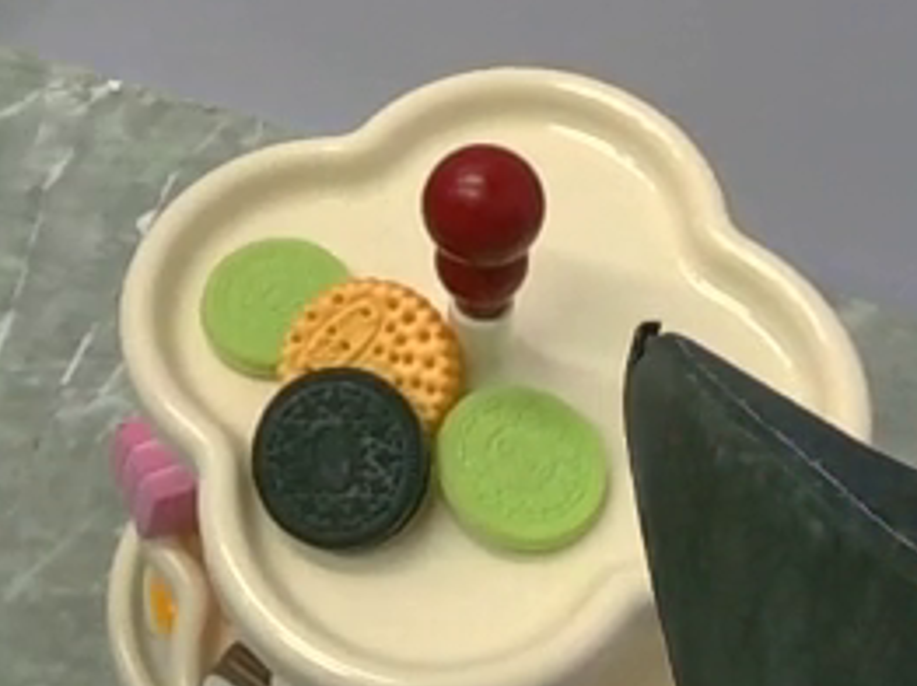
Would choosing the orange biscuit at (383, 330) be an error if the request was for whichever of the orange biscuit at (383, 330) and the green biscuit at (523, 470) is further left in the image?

no

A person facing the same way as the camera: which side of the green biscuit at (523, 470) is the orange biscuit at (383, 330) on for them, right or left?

left

